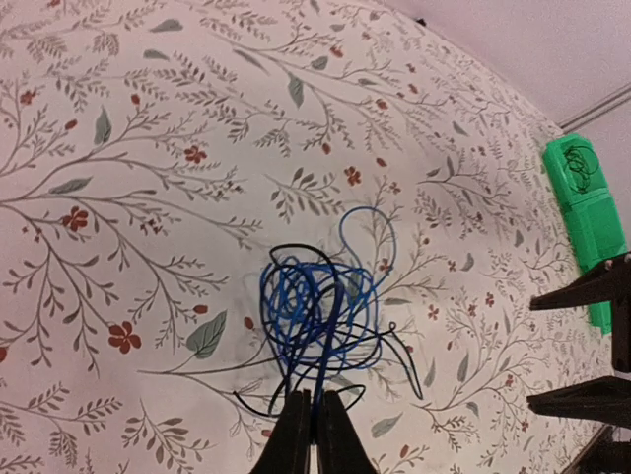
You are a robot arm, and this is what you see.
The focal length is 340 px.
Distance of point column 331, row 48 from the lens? 31.9 cm.
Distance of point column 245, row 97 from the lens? 24.9 cm.
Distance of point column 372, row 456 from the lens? 20.6 cm.
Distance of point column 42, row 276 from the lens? 14.9 cm.
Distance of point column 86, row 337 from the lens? 15.2 cm.
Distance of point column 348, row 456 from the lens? 5.9 cm.
